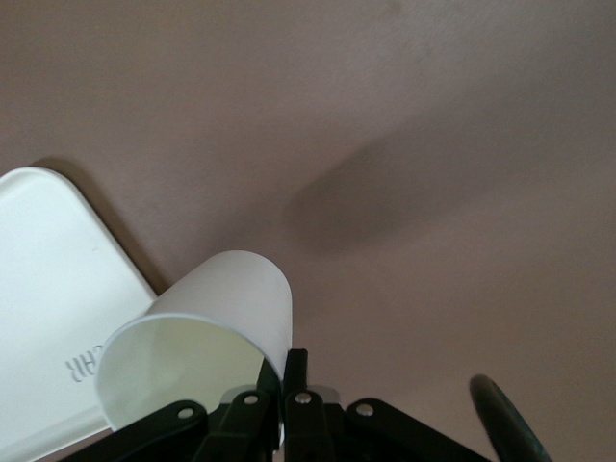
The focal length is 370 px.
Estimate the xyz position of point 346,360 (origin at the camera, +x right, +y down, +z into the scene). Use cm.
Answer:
(3.1, 10.8, 31.3)

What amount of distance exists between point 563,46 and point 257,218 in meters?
0.23

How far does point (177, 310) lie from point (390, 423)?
0.08 metres

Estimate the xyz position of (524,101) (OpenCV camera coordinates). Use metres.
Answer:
(0.139, -0.085, 0.241)

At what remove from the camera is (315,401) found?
0.379 ft

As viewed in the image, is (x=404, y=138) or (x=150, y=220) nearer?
(x=404, y=138)

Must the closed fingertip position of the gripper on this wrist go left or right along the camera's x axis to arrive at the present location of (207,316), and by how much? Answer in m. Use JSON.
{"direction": "left", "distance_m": 0.024}

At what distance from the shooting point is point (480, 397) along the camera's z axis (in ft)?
0.52

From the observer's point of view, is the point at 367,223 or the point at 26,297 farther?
the point at 26,297

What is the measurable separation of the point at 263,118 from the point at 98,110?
115mm

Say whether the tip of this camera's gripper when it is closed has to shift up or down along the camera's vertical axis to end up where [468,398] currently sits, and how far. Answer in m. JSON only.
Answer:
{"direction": "down", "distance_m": 0.085}

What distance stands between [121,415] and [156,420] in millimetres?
52

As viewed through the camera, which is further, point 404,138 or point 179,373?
point 404,138

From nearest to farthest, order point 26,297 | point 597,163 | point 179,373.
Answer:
point 179,373 < point 597,163 < point 26,297

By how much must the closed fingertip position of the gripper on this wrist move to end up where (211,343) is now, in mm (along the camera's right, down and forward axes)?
(-42, 0, 35)

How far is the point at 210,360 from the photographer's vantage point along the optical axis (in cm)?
19.2

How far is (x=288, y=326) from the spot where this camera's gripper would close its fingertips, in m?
0.02

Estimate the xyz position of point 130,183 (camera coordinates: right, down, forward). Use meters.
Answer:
(-0.132, -0.036, 0.272)

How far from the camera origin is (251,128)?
25.5 centimetres

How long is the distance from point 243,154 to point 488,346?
0.25m

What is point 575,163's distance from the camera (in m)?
0.25

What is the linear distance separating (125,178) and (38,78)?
0.279ft

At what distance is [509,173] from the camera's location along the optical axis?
0.26 meters

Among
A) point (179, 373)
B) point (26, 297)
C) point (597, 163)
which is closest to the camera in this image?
point (179, 373)

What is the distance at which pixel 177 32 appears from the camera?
23.8 centimetres

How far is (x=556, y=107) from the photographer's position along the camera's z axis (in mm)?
241

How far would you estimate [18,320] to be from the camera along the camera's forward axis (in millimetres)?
315
